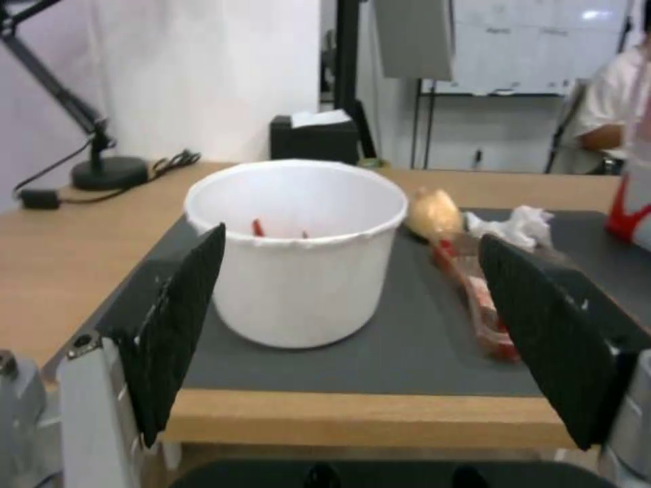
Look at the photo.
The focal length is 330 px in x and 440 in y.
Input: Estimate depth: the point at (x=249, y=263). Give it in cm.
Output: Roughly 28.0cm.
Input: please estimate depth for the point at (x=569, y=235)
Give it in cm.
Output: Roughly 53.6cm.
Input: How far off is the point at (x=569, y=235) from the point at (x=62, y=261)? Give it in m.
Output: Roughly 0.757m.
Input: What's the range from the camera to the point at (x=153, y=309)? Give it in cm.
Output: Roughly 8.3cm.
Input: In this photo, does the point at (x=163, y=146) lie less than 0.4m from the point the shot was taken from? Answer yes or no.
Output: No.
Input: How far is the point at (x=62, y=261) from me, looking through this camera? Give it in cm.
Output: Roughly 43.7cm.
